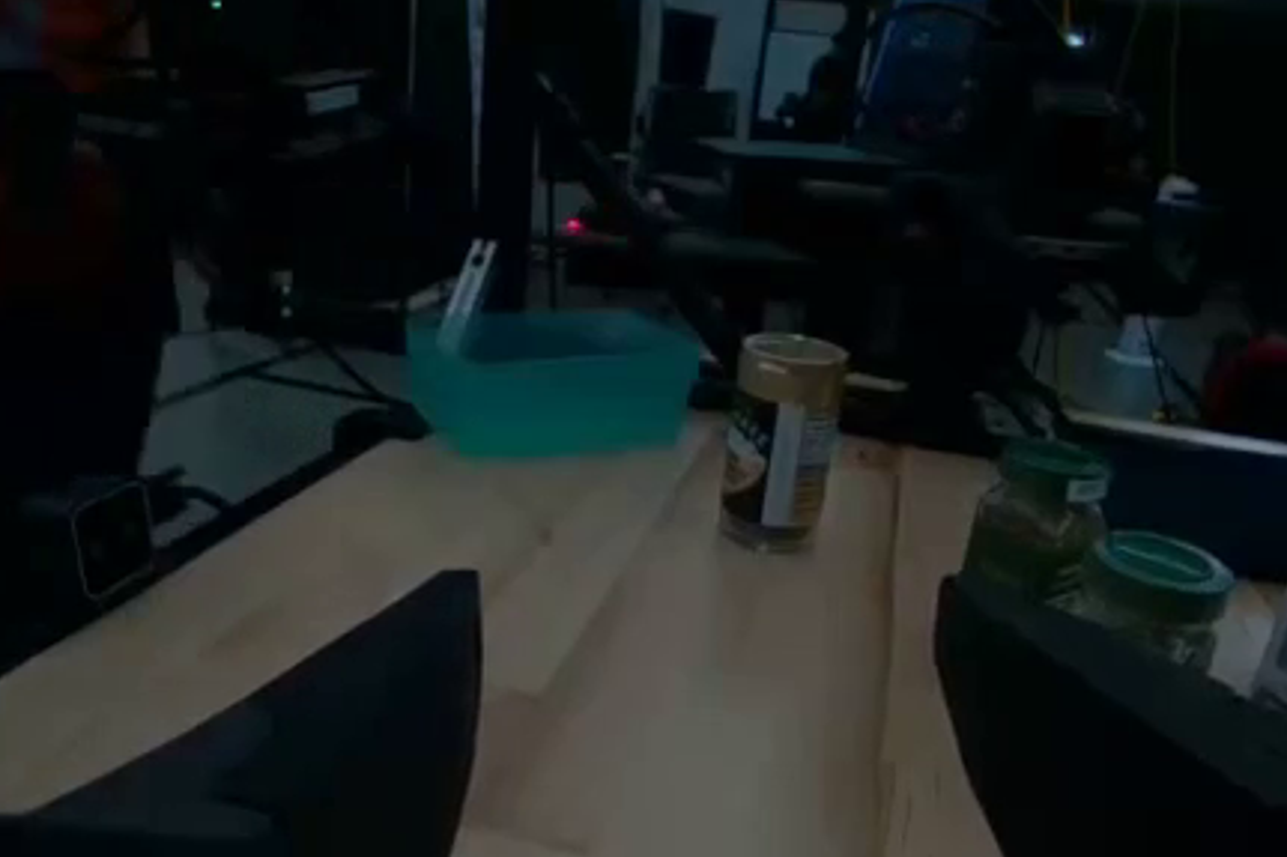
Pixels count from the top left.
How long is the lone tan jar please, in cm?
11.9

How wide is the lone tan jar, so I know how far to open the claw, in cm?
5.8

